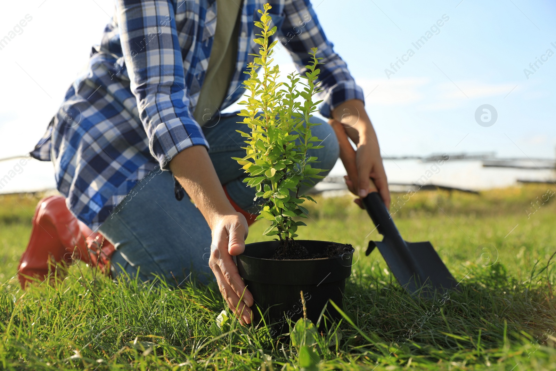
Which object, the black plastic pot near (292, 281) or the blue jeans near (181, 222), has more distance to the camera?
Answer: The blue jeans.
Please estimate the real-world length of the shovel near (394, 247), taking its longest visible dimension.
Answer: 38.1 cm.
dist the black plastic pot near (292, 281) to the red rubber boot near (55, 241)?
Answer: 69.6 cm.
